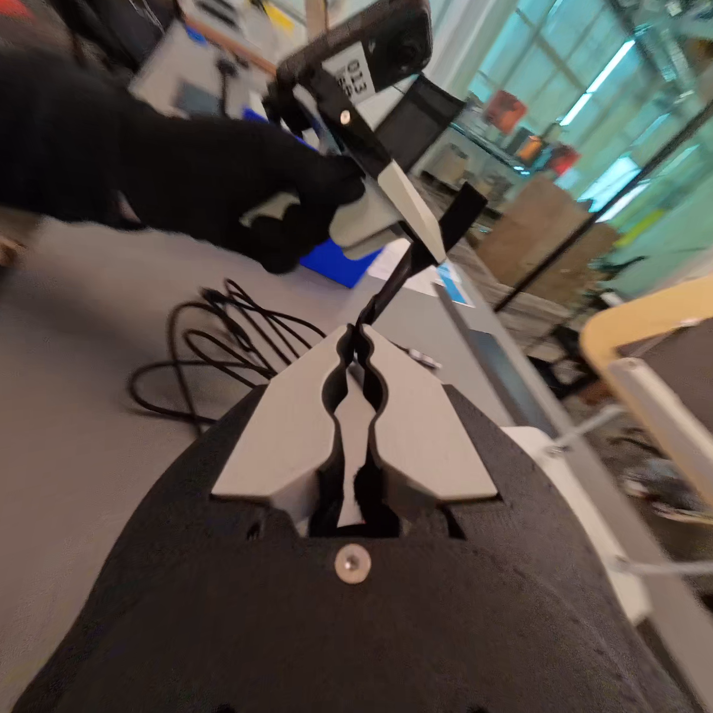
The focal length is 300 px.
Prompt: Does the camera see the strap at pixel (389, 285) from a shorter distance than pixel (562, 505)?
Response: No

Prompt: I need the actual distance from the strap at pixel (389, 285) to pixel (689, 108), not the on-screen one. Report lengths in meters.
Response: 6.498 m

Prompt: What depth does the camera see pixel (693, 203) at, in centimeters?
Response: 415.4 cm

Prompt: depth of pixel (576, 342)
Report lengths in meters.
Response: 1.899 m

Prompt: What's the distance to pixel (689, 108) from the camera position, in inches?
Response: 152.6 in

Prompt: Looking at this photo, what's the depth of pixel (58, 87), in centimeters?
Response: 17.5 cm

